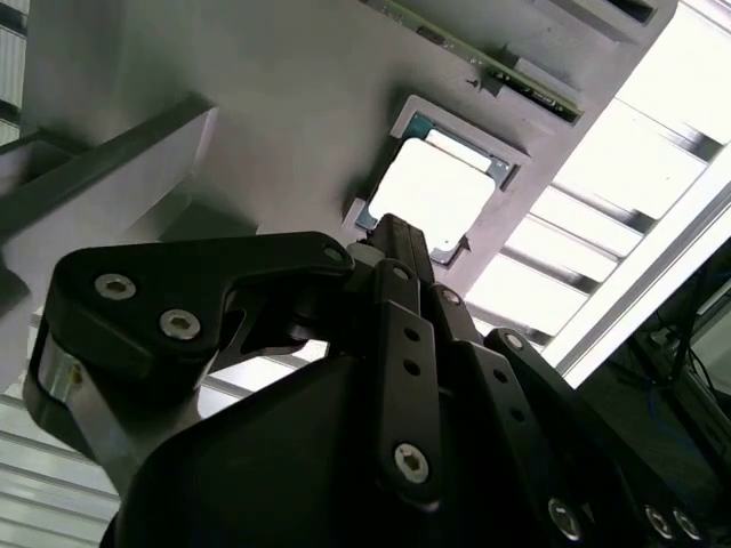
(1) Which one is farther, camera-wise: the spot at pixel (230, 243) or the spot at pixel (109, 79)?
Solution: the spot at pixel (109, 79)
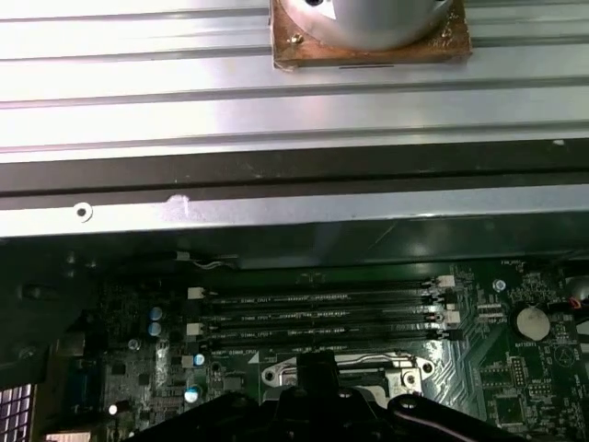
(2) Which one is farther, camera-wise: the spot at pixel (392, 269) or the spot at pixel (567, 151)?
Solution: the spot at pixel (392, 269)
